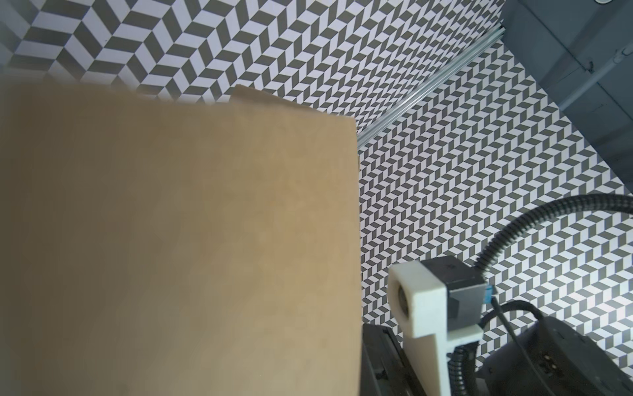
[request] How far is the surface at 550,325 from where the picture was taken (cm)? Leave out the unit.
[reply] 15.2
[request] Distance of the surface at 556,311 from the lens (cm)? Leave out the unit.
[reply] 63.3
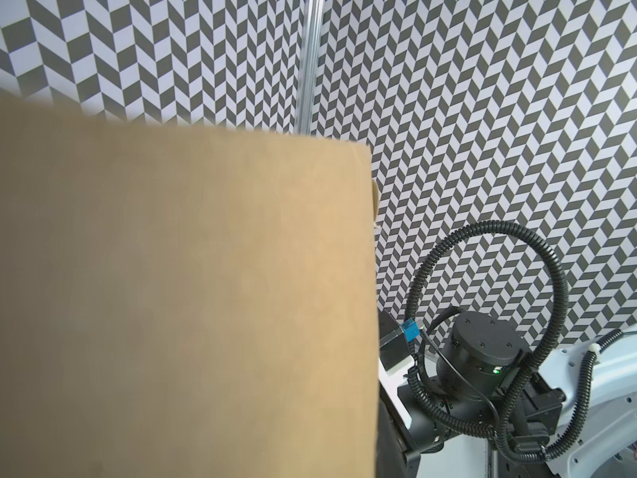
[request] How far is the surface at 484,97 from where the picture was taken (cm)? Leave out the unit.
[reply] 52.9
[request] Distance of the surface at 378,441 from the lens (cm)? Leave out the unit.
[reply] 6.7
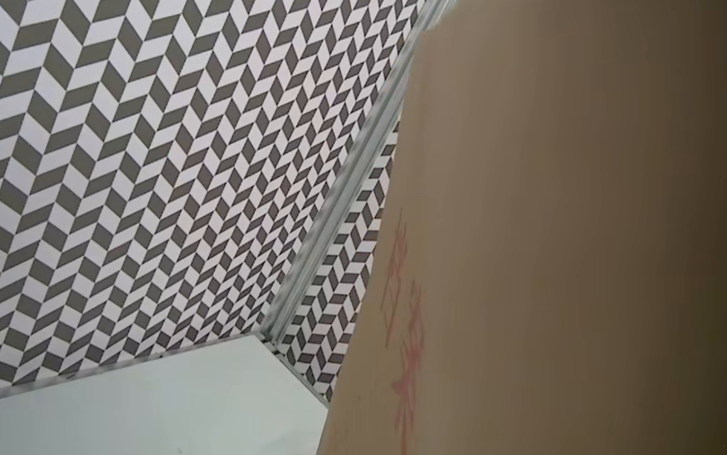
[request] How far is the surface at 154,50 from where the picture was taken (cm)? Leave out the unit.
[reply] 54.0
[request] Distance of the surface at 61,198 from the lens (cm)? Leave out the unit.
[reply] 55.6
